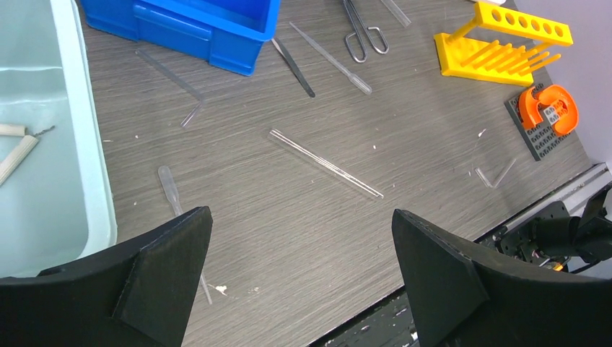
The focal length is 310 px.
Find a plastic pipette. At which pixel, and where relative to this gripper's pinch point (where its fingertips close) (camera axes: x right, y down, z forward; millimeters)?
(169, 184), offset (-144, -7, 187)

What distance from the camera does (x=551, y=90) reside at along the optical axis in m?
0.616

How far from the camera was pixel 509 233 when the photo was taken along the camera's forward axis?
1.669ft

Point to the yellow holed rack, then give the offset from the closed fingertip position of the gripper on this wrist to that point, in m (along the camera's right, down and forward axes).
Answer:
[511,22], offset (0.343, -0.270, 0.361)

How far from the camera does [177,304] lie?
0.110 m

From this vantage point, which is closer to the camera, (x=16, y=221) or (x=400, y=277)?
(x=16, y=221)

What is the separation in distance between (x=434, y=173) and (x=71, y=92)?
459 millimetres

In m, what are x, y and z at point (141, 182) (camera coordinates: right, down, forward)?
(-0.175, 0.009, 0.329)

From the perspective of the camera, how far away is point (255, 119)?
39.4 centimetres

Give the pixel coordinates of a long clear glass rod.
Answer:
[325,163]

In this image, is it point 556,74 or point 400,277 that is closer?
point 400,277

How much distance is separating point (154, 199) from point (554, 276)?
34.1 centimetres

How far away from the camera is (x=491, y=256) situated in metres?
0.085

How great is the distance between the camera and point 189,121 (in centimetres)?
36.2

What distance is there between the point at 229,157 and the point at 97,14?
0.660ft

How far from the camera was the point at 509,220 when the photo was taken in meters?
0.533

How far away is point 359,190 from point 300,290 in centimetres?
15.2

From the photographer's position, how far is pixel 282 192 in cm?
38.6

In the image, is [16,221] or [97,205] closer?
[97,205]

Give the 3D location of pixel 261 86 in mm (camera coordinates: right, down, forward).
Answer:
(-58, -115, 407)
